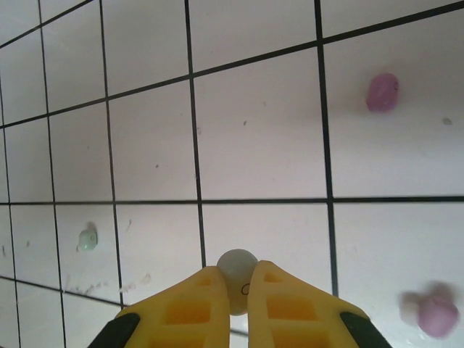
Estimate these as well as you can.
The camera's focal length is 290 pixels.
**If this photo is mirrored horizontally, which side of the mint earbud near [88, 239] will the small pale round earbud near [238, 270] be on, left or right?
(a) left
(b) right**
a

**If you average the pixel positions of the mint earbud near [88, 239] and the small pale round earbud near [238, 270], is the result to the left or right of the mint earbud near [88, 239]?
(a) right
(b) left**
a

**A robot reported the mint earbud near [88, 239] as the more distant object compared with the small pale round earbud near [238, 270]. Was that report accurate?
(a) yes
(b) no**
a

